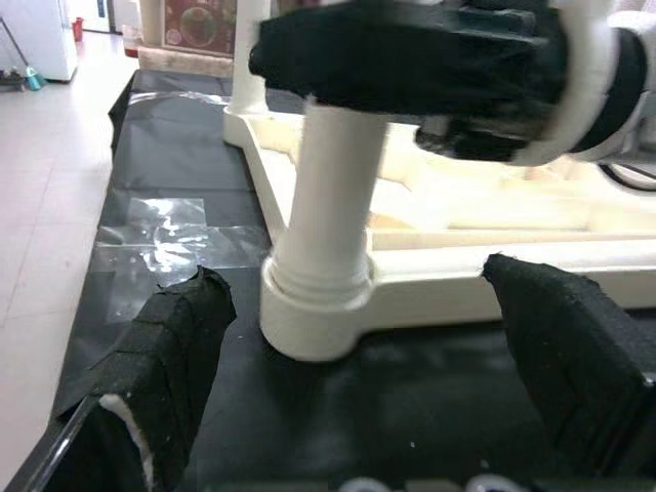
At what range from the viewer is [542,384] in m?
0.079

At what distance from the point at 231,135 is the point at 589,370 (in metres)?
0.455

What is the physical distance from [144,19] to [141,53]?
0.335 feet

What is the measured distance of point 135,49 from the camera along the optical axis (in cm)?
96.2

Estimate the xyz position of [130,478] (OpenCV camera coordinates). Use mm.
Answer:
(-31, 36, 61)

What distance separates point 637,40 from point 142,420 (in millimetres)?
183

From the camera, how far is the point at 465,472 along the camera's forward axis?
18.1 cm

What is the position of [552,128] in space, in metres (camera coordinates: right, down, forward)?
(0.070, -0.036, 0.132)

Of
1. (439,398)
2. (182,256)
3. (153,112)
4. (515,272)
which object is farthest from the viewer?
(153,112)

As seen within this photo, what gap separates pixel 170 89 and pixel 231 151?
0.261 metres

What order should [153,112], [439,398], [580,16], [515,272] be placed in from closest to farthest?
[515,272] → [580,16] → [439,398] → [153,112]

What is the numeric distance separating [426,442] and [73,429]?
0.554ft

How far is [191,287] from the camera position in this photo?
0.288 feet

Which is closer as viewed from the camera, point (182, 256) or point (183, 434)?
point (183, 434)

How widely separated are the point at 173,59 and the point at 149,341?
1097 millimetres

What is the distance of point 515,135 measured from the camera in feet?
0.439

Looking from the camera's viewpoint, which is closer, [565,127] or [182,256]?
[565,127]

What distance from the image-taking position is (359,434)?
184 millimetres

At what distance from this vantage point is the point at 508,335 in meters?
0.094

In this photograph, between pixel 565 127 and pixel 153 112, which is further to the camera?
pixel 153 112

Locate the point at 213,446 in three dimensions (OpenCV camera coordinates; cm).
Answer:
(-5.0, 8.5, 16.8)

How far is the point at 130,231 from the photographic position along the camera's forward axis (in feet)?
0.957

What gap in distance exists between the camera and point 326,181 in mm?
171
